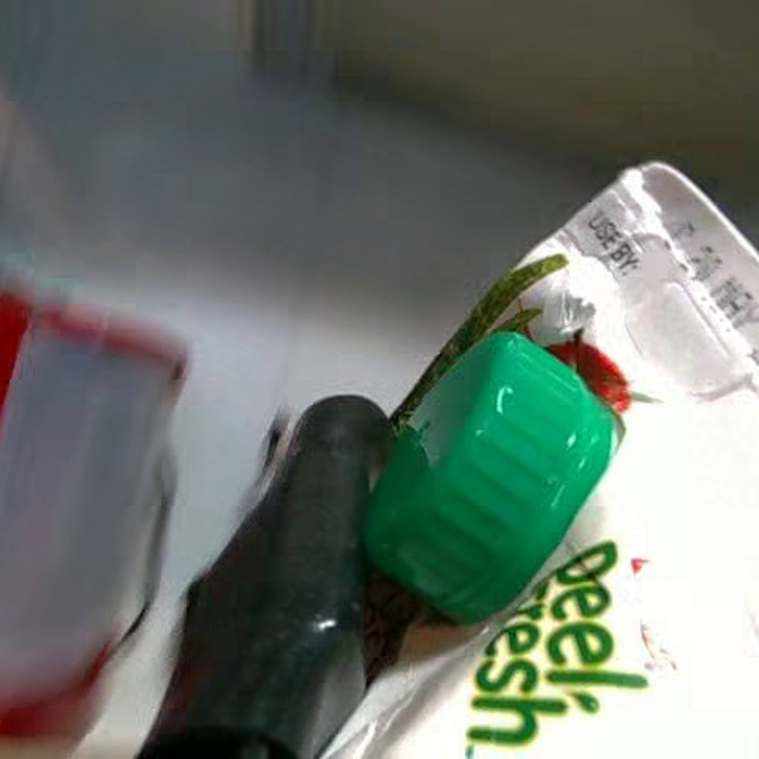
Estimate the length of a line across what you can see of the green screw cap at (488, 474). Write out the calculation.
Real size ≈ 2.8 cm
Endpoints: (408, 587), (565, 367)
Size in pixels = sqrt((565 - 408)^2 + (587 - 367)^2) = 270 px
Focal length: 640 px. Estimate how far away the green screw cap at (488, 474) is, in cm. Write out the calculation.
Depth = focal length * real size / size in pixels = 640 * 2.8 / 270 = 6.6 cm
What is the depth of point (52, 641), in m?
0.368
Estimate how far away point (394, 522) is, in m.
0.063
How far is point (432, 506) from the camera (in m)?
0.062
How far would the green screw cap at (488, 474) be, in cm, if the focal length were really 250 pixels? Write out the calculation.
Depth = focal length * real size / size in pixels = 250 * 2.8 / 270 = 2.6 cm
